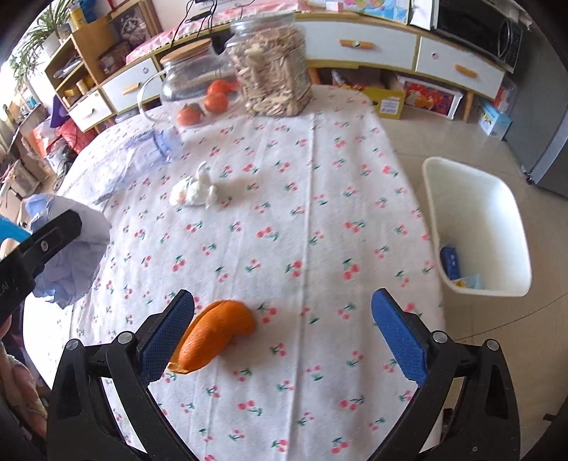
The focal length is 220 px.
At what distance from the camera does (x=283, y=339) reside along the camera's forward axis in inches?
6.12

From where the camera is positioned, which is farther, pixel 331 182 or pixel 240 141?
pixel 240 141

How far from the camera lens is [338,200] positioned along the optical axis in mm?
206

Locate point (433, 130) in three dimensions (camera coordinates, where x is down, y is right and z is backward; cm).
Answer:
(-42.6, 62.8, -69.2)

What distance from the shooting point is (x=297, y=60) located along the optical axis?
218 millimetres

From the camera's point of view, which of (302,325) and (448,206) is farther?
(448,206)

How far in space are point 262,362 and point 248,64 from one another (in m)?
0.321

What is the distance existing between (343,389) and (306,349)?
46 mm

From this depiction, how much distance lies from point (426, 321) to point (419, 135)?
32.10 inches

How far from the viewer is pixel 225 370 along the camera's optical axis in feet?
0.482

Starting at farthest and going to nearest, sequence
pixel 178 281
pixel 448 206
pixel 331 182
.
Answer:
pixel 448 206 → pixel 331 182 → pixel 178 281

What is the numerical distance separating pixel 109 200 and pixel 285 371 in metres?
0.332

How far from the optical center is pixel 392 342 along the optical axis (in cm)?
8.0

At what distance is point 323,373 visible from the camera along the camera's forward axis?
139 mm

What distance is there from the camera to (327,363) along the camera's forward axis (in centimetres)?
14.2

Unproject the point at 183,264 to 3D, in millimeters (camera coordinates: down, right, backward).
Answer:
(32, -98, -196)

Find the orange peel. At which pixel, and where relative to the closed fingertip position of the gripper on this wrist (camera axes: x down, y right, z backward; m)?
(217, 333), offset (0.037, -0.049, -0.011)

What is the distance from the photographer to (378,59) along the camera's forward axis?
0.574 metres
